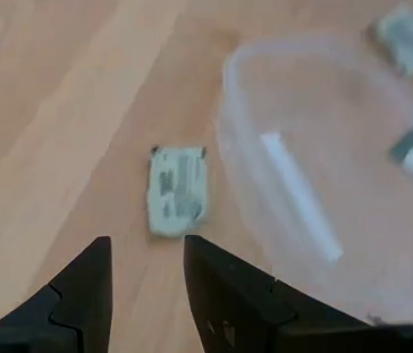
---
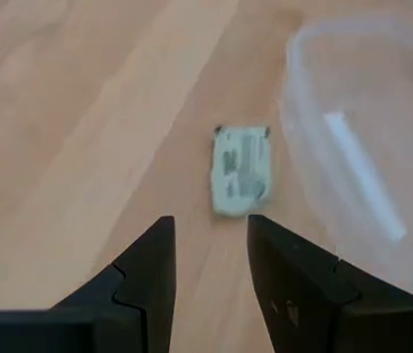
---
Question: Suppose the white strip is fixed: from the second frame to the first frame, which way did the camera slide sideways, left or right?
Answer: right

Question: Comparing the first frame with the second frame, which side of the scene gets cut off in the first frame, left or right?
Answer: left

